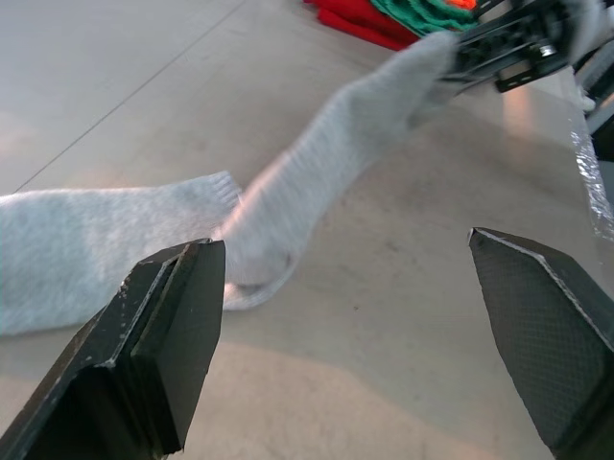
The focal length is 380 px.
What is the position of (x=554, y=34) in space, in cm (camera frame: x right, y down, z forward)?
(14.7, -11.6, 22.2)

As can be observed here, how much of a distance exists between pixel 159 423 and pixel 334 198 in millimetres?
198

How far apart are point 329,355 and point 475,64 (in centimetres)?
19.6

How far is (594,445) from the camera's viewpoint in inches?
2.40

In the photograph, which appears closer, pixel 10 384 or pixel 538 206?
pixel 10 384

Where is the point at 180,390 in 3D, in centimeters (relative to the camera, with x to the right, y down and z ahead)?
(-2.2, 2.8, 6.6)

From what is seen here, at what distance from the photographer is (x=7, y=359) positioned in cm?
15.8

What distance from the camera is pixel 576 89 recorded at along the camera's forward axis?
0.446 m

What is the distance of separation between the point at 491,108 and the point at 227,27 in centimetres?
27.3

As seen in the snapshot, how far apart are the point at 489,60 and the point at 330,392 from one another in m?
0.216

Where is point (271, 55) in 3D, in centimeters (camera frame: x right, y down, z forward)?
(-3.3, -16.1, 34.7)

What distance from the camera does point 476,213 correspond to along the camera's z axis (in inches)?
10.68

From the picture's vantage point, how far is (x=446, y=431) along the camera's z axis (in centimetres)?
17.5

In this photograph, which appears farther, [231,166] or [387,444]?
[231,166]

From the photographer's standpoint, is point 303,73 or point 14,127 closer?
point 14,127

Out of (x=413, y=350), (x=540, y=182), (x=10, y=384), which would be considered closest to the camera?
(x=10, y=384)

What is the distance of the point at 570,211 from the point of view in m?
0.299

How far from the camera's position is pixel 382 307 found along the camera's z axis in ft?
0.686

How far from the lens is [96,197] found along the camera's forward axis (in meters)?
0.213

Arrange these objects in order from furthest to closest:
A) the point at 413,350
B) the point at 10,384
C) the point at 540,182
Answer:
the point at 540,182, the point at 413,350, the point at 10,384

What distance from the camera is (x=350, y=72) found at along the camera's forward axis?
0.356 m

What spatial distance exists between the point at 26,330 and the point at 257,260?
0.110 meters
